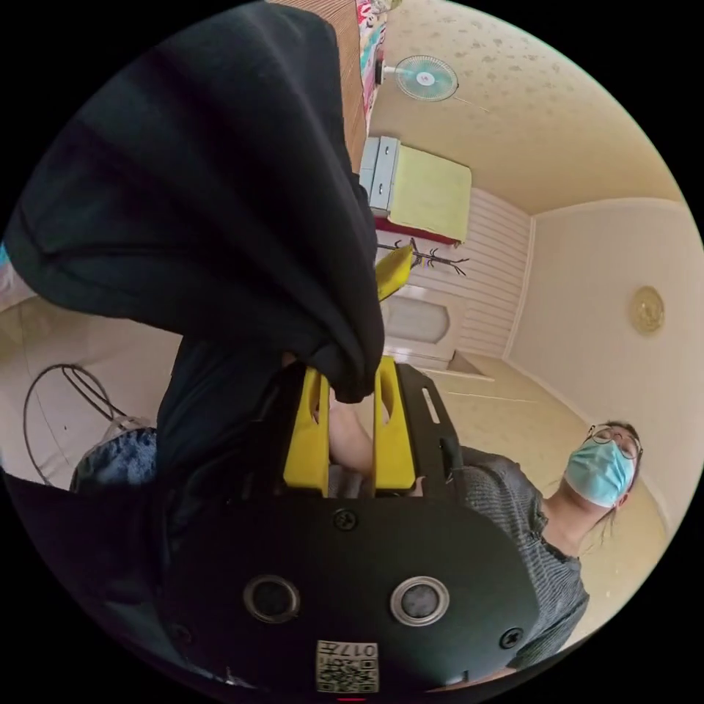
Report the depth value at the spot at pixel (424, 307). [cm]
268.2 centimeters or so.
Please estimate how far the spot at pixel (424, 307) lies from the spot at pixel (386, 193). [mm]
Somewhere around 1532 millimeters.
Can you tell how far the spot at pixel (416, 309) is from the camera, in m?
It's 2.696 meters away.
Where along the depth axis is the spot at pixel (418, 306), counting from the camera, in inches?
105.4 inches from the camera.
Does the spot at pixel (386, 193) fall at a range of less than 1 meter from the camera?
no
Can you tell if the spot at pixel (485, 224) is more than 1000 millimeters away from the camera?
yes
